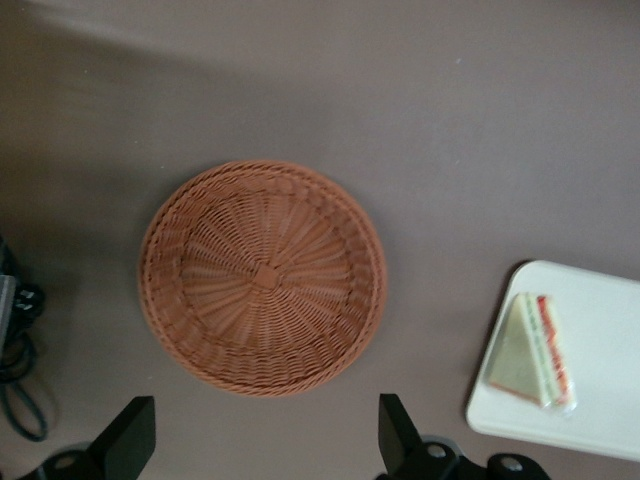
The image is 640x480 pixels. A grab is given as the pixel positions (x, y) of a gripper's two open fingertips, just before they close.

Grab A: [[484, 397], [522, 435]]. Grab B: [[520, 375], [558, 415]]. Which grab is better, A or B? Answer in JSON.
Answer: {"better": "B", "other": "misses"}

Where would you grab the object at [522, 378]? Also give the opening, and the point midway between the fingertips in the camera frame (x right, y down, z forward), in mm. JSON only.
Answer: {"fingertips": [[538, 415], [572, 368]], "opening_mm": 69, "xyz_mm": [277, 176, 459]}

